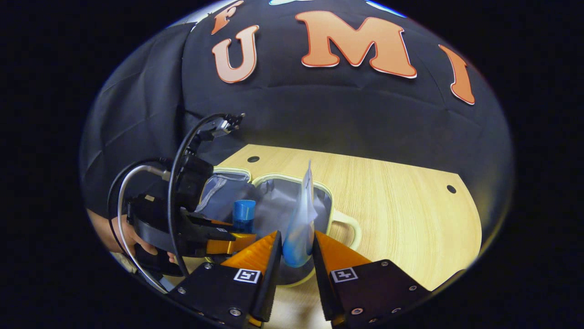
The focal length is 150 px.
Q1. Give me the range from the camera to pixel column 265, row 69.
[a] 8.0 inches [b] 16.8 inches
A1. [b]

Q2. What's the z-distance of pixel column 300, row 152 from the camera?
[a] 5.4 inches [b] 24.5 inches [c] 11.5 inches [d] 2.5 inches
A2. [b]

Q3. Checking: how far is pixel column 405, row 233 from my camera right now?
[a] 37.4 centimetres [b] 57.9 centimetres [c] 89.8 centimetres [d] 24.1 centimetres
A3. [d]

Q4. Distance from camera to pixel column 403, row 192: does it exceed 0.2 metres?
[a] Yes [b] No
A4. [a]

